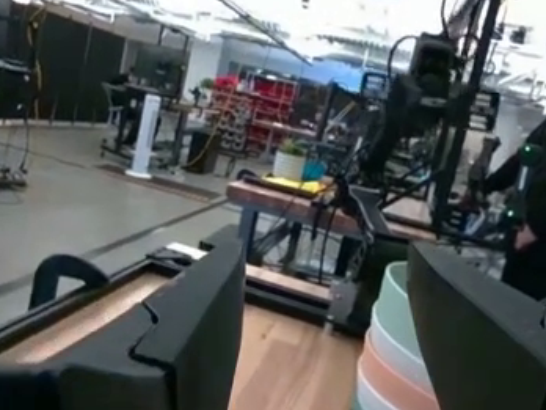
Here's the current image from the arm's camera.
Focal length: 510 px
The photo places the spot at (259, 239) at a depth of 2.24 metres.
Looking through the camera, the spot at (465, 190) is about 2.04 metres away.
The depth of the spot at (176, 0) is 5.70 metres.
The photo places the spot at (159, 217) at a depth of 4.48 metres.
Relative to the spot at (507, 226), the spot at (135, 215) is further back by 2.58 metres.
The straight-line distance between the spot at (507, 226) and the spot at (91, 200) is 3.68 metres.
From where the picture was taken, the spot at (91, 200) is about 4.55 metres away.
